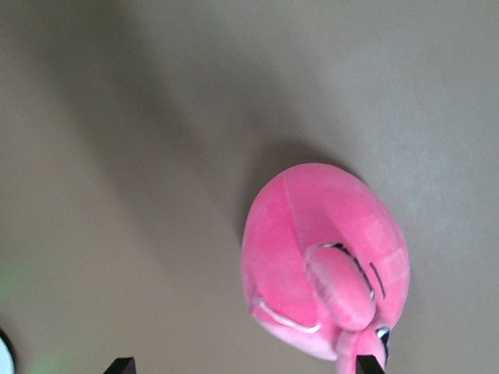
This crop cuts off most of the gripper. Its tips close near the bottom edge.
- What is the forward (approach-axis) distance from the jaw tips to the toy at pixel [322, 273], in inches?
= 2.9
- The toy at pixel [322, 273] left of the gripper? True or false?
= false
